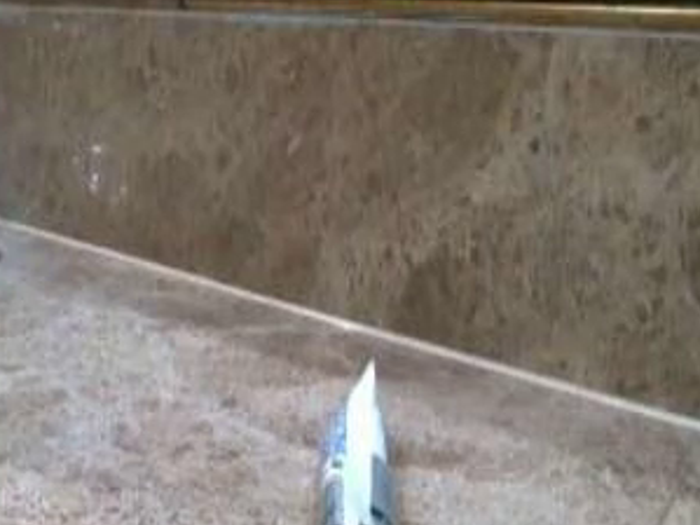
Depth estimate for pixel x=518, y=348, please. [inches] 14.5 in
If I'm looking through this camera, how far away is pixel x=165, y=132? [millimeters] 478 mm
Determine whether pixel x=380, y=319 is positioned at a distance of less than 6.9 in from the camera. no
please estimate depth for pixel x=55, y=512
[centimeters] 28.1 cm
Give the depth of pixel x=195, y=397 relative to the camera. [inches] 14.0 in
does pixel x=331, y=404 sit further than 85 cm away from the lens no
